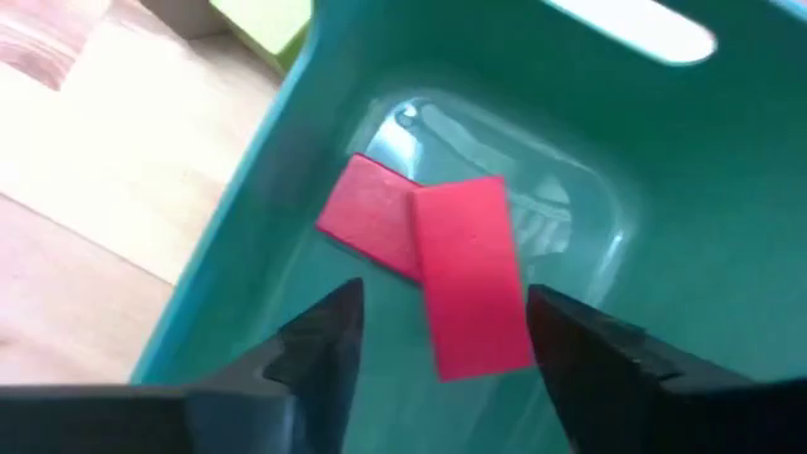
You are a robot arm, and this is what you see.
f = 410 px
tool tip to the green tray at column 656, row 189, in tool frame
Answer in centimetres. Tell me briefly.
8.2 cm right, 1.6 cm up and 5.2 cm forward in the hand's frame.
